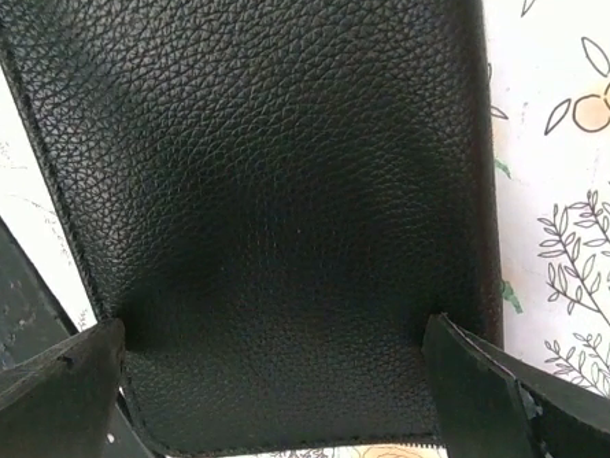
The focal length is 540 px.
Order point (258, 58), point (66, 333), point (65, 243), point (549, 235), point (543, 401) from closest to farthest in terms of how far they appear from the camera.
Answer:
point (543, 401), point (258, 58), point (549, 235), point (65, 243), point (66, 333)

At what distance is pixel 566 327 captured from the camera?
0.149 meters

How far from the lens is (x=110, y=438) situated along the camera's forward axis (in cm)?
27.3

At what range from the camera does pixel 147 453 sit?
261 mm

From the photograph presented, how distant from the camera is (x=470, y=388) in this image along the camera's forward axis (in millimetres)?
115

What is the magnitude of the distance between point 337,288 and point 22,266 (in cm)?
19.3

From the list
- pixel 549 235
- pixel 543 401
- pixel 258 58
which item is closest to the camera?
pixel 543 401

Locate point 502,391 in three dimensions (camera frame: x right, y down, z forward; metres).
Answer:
(0.036, 0.030, 0.099)

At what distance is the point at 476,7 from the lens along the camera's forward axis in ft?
0.411

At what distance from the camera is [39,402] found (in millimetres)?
92

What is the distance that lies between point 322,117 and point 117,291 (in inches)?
2.90

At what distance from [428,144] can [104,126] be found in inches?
3.07

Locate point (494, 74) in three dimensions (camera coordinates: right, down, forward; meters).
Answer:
(0.048, -0.039, 0.141)

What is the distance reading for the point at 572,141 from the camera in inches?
5.40

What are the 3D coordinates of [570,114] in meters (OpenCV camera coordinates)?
(0.065, -0.028, 0.135)

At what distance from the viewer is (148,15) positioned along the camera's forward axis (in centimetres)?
12.1

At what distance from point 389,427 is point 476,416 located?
0.175ft

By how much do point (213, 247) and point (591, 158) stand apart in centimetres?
9.7

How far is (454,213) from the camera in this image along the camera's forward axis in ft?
0.445

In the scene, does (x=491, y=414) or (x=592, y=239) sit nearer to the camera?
(x=491, y=414)

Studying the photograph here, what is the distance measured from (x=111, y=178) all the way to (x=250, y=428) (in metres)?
0.085

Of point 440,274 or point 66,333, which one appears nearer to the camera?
point 440,274

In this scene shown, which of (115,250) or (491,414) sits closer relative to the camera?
(491,414)
